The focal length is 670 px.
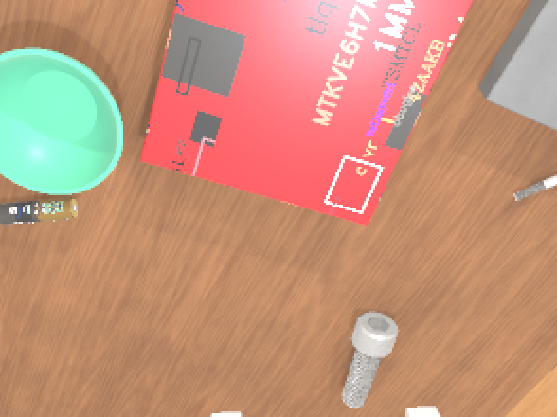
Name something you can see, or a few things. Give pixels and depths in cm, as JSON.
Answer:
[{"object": "box", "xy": [317, 8], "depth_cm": 36.2}, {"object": "bowl", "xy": [44, 122], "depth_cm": 42.4}, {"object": "battery", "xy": [38, 211], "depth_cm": 44.5}, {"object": "bolt", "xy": [546, 184], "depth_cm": 43.9}]

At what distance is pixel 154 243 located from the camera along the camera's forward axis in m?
0.474

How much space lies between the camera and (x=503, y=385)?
54.2 centimetres

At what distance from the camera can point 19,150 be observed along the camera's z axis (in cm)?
42.1

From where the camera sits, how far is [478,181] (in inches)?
17.58

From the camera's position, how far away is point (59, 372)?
538 millimetres

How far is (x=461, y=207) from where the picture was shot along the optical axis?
45.7 centimetres

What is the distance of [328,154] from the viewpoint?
405 mm
